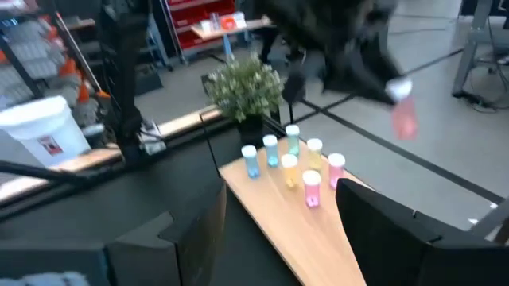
Along the gripper's pointing direction, how far is the fingertip plane from the white cap at (289, 158) (cm)? Number only.
31.5
From the wrist camera view, is the blue bottle at (248, 150) on the gripper's left side?
yes
I need to line up with the pink bottle at (336, 158). How far sideways (cm)?
right 12.3
How far across, left or right, is the white cap at (289, 158) from the jaws (cm)?
right 4.7
How far forward is the blue bottle at (248, 150), measured from the fingertips along where the gripper points (cm)? Number only.
34.9
